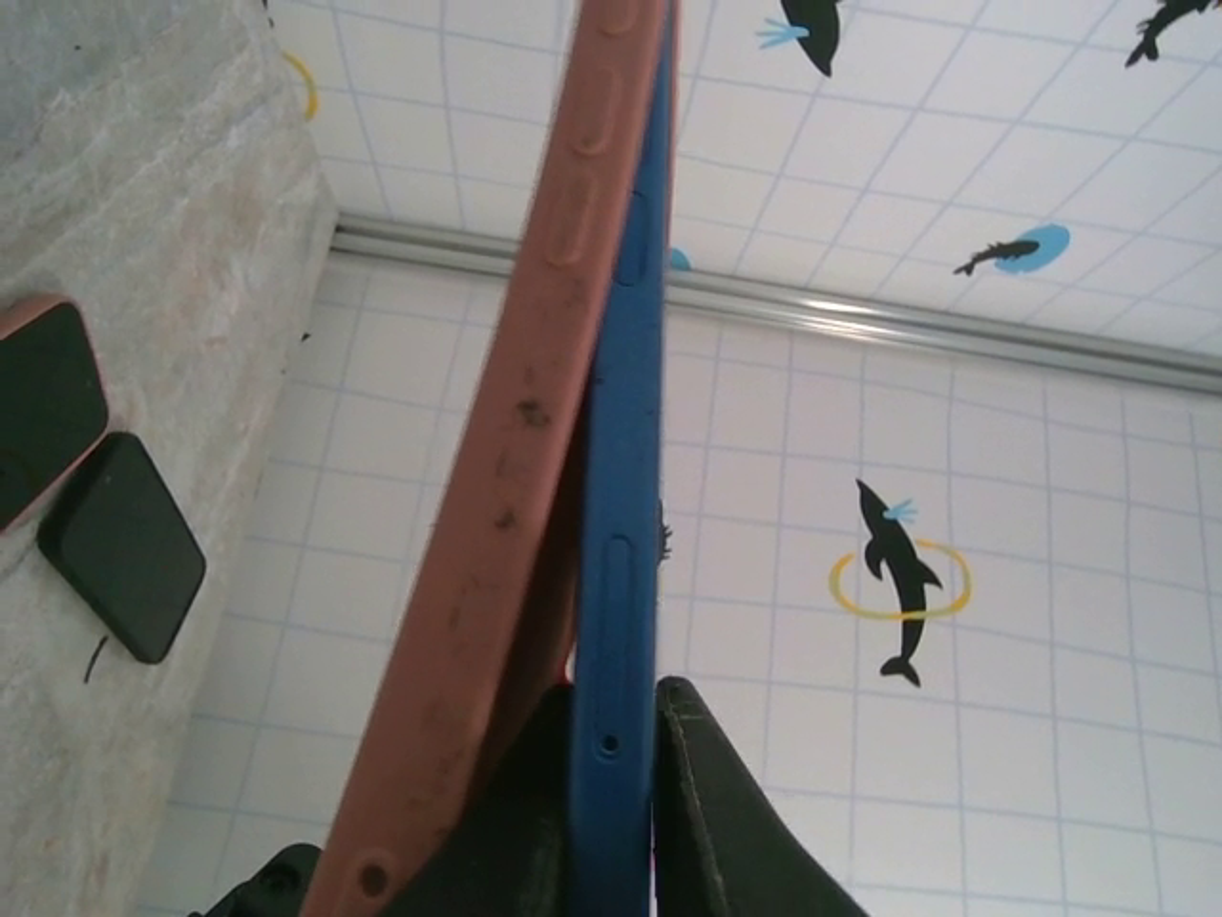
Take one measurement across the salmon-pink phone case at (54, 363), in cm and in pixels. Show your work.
Actual size ≈ 8.4 cm
Edges: (54, 295), (54, 488)
Size in the image = 488 - 295 = 193 px
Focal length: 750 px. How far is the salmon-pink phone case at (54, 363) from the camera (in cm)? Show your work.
Depth = focal length · actual size / size in the image = 750 · 8.4 / 193 = 32.6 cm
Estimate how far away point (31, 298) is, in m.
0.31
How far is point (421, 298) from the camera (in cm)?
72.2
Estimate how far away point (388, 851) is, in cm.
6.3
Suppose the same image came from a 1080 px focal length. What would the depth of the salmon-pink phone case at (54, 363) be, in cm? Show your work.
Depth = focal length · actual size / size in the image = 1080 · 8.4 / 193 = 47.0 cm
